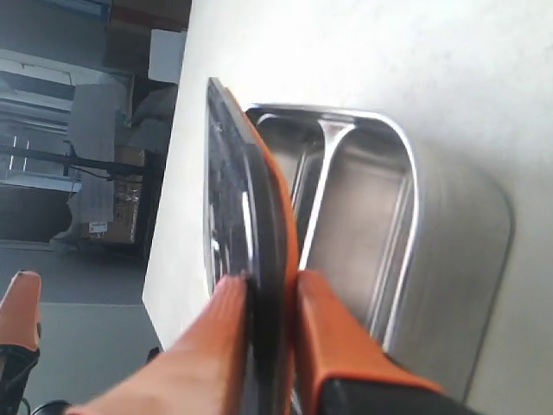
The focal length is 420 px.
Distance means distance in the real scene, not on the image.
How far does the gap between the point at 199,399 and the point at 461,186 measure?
0.442 ft

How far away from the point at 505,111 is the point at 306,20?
0.249m

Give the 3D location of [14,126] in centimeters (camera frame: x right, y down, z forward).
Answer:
(-242.1, -59.0, 398.8)

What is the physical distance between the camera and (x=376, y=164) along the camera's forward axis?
0.745ft

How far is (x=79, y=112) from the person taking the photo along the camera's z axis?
202.0cm

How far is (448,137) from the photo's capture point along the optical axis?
0.712ft

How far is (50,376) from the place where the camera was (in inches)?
62.33

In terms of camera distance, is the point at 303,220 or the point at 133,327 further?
the point at 133,327

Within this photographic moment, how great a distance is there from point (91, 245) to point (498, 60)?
2.228m

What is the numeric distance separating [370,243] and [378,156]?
51 mm

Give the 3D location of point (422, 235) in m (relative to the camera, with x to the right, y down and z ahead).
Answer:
(0.050, 0.015, 0.146)

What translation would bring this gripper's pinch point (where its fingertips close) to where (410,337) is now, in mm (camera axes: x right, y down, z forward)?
(50, 22, 35)

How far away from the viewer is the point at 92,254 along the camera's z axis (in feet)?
7.247

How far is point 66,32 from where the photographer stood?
10.264 feet

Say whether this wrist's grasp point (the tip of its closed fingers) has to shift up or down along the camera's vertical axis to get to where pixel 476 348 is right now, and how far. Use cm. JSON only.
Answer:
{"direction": "down", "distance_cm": 3.6}

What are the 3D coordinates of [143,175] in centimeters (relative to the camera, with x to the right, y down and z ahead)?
(-57.7, -6.2, 186.1)

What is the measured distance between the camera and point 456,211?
6.18 inches

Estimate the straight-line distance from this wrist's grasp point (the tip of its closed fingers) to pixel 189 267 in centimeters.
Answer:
54.2

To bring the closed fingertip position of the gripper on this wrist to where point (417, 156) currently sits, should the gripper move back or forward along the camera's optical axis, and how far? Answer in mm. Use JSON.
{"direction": "forward", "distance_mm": 27}

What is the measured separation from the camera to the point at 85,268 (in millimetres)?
2028

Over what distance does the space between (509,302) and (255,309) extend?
0.408 feet

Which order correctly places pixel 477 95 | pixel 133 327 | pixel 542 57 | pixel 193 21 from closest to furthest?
1. pixel 542 57
2. pixel 477 95
3. pixel 193 21
4. pixel 133 327

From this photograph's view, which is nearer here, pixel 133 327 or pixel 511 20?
pixel 511 20

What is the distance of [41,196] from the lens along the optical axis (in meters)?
2.498

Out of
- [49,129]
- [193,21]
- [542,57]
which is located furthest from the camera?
[49,129]

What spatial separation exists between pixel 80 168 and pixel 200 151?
129.4 cm

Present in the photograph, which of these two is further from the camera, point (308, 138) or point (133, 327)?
point (133, 327)
